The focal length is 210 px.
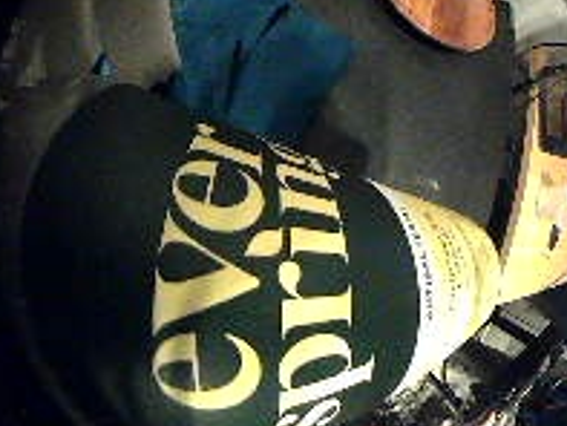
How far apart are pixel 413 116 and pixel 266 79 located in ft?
0.655

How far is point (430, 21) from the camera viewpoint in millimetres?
170

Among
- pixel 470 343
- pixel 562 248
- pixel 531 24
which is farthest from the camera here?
pixel 470 343

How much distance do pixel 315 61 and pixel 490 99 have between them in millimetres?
326

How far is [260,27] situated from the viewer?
207 mm

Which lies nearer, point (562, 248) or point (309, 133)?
point (309, 133)

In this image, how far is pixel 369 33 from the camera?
0.692 ft

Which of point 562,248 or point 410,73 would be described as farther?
point 562,248

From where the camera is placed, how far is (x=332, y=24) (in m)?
0.213

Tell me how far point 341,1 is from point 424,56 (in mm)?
150

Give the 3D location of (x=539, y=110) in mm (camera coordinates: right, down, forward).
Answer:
(595, -234, 218)

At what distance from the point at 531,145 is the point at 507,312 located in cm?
184.5

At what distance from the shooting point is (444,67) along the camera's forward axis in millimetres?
212

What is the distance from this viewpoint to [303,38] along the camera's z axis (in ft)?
0.660

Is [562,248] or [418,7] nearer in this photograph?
[418,7]

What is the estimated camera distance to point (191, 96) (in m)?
0.221

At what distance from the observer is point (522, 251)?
303 millimetres

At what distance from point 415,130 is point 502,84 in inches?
9.76

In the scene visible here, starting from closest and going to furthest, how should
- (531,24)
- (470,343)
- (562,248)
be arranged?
(531,24) → (562,248) → (470,343)

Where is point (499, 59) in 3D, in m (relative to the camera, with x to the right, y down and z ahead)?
(0.383, -0.295, 0.192)

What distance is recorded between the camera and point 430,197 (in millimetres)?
260

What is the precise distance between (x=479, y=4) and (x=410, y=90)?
0.814ft

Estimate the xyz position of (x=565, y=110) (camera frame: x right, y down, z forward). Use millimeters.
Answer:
(818, -285, 201)
